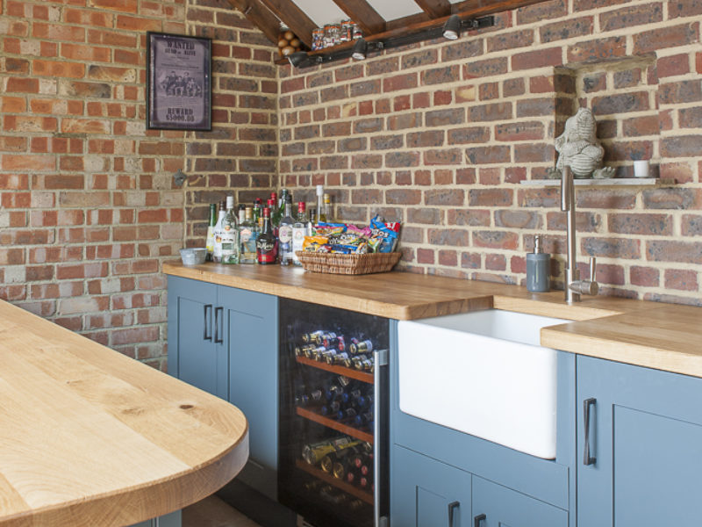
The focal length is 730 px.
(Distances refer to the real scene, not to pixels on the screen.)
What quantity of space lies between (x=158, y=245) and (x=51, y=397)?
2.21 m

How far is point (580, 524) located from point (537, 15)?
169cm

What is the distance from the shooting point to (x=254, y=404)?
2.85 metres

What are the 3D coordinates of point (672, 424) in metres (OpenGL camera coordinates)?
(0.65, -0.32, -1.47)

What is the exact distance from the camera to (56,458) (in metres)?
1.06

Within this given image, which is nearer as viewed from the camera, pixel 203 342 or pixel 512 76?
pixel 512 76

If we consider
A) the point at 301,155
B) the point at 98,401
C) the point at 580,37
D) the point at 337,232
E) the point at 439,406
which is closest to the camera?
the point at 98,401

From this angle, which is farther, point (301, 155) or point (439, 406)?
point (301, 155)

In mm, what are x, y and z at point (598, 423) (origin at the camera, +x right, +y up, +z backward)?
(547, -353, -1607)

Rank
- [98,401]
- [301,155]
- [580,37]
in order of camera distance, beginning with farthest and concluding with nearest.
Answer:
[301,155] > [580,37] > [98,401]

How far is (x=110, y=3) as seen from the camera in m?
3.35

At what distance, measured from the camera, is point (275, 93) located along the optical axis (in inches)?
150

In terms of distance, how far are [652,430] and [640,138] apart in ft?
3.73

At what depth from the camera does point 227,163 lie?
3682mm

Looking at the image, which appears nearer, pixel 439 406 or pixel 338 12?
pixel 439 406

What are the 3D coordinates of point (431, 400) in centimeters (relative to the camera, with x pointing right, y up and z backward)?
(22, -38, -203)

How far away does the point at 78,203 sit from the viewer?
3.31 meters

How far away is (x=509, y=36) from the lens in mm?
2619

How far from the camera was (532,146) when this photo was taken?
8.38 feet

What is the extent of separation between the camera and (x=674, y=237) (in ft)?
7.13

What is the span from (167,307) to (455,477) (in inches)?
79.6

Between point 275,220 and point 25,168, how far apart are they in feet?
3.77

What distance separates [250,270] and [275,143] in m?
0.94
